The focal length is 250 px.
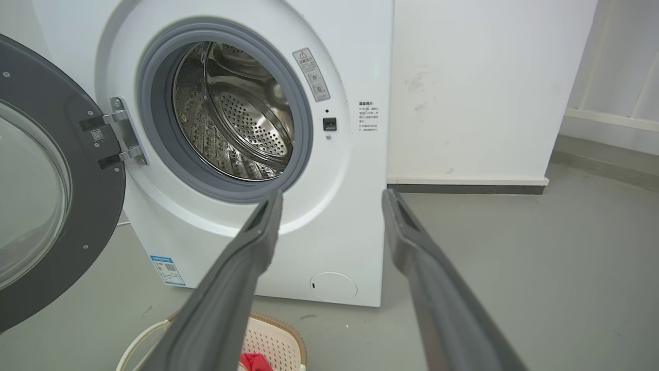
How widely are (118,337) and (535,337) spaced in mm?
1009

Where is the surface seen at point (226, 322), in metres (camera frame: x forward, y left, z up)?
(0.063, 0.025, -0.035)

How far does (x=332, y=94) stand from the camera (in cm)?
40.9

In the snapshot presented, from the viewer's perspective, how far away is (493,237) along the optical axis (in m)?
0.841

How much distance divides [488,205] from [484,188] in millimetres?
81

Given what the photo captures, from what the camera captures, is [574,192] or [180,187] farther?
[574,192]

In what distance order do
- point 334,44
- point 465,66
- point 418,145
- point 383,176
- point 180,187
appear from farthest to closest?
point 418,145 → point 465,66 → point 180,187 → point 383,176 → point 334,44

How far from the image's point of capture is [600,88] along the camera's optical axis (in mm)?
1182

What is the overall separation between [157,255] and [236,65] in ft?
1.951

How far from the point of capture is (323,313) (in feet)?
2.151

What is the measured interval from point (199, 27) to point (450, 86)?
0.812 metres

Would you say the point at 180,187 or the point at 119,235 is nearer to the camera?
the point at 180,187

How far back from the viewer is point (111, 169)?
481mm

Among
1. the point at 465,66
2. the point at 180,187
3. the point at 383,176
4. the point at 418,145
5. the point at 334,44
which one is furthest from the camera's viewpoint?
the point at 418,145

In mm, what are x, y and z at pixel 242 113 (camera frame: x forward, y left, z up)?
(850, 284, 232)

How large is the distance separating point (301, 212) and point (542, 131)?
0.965 meters

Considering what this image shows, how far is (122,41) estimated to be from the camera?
42.5cm

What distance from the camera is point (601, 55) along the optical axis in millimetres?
1113

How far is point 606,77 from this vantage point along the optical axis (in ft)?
3.779

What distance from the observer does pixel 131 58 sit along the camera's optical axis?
1.437 feet

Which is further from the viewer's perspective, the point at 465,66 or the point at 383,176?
the point at 465,66

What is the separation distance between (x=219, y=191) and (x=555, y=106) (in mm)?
1123

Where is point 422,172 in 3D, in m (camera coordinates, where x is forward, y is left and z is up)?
(1.060, -0.397, 0.042)
